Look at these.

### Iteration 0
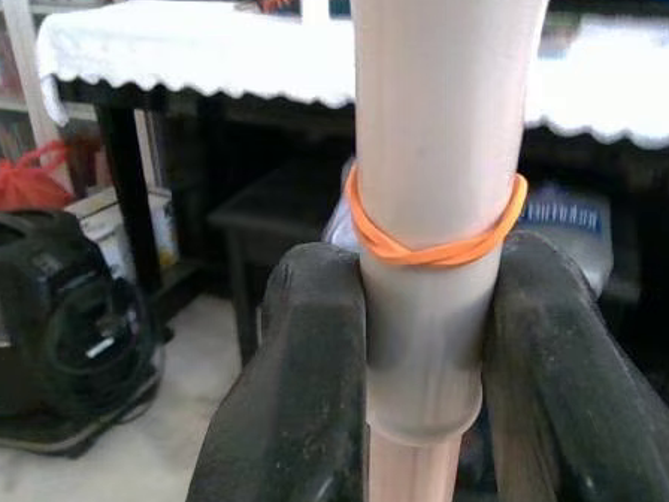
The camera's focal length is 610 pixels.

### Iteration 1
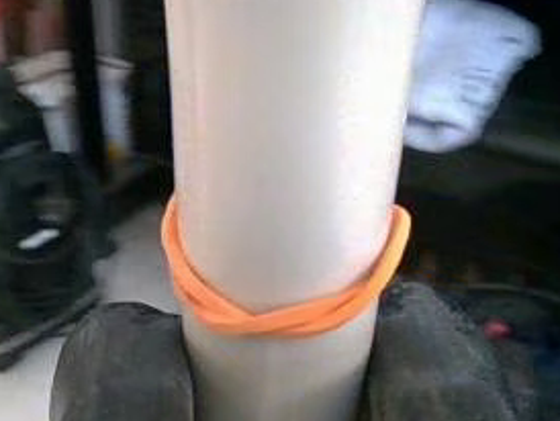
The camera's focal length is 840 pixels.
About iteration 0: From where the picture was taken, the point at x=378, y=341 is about 0.09 m away.

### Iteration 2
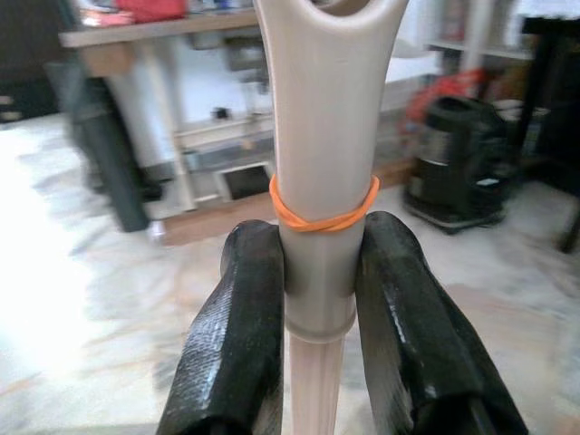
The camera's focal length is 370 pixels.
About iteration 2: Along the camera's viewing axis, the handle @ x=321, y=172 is 0.07 m out.
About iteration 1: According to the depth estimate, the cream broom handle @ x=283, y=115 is 0.07 m from the camera.
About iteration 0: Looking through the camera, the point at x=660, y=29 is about 0.93 m away.
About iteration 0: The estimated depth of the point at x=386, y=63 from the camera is 0.07 m.
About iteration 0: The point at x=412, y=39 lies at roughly 0.06 m from the camera.
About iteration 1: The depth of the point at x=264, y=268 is 0.07 m.
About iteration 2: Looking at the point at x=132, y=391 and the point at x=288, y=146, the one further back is the point at x=132, y=391.
